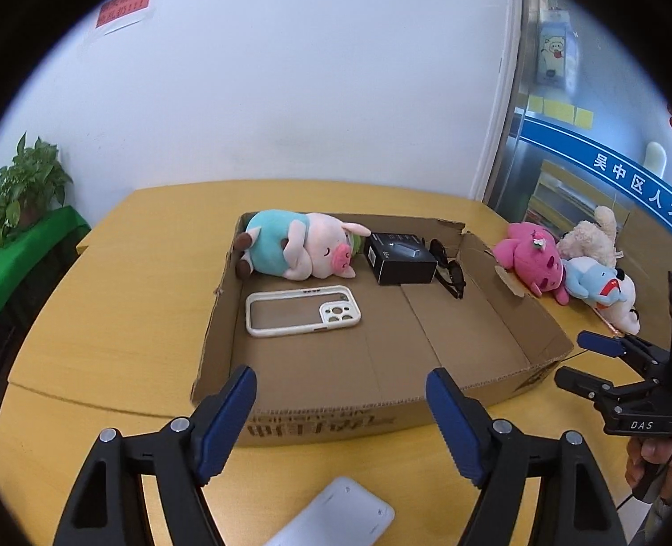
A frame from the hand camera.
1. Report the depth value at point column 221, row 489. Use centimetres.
17.5 centimetres
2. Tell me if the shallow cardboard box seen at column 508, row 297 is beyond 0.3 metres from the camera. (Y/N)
Y
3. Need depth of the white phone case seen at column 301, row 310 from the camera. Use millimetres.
372 millimetres
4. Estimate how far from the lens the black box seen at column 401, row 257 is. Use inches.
17.1 inches
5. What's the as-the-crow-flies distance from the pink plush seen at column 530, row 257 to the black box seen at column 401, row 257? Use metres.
0.324 metres
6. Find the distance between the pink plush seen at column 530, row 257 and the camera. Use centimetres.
49.0 centimetres
